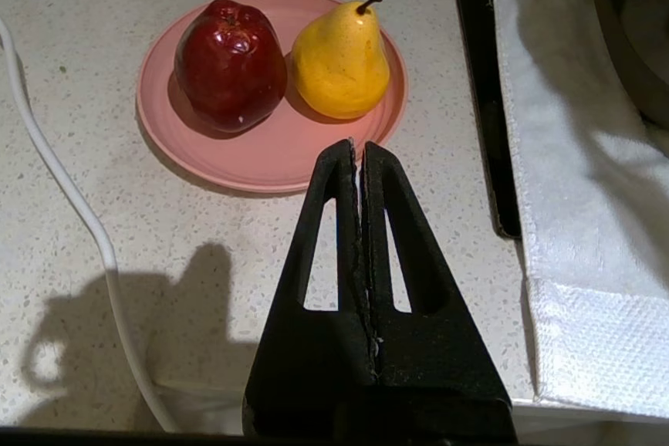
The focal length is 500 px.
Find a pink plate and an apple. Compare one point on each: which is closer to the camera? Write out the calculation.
Pink plate: pixel (258, 161), depth ≈ 35.8 cm
Apple: pixel (231, 70), depth ≈ 31.6 cm
Compare the depths: 31.6 < 35.8
Answer: apple
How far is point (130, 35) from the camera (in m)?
0.427
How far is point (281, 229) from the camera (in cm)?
33.5
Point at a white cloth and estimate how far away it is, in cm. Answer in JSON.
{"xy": [660, 224], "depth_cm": 33.1}
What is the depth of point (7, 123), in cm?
37.9
